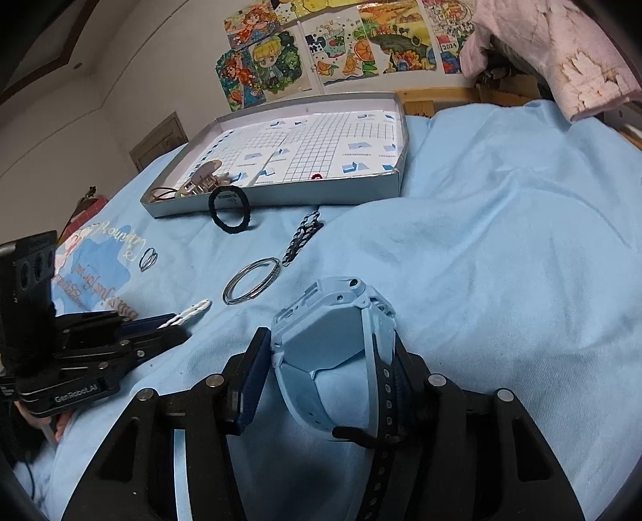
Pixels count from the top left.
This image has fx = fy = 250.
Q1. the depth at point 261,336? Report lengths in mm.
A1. 101 mm.

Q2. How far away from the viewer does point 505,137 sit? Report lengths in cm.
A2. 16.0 cm.

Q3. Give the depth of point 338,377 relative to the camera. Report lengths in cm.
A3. 10.9 cm.

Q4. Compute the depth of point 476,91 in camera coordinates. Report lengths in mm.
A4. 631 mm.

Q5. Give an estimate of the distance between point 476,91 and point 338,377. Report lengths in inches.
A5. 42.9 in.

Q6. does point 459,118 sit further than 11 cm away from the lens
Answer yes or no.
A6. Yes.

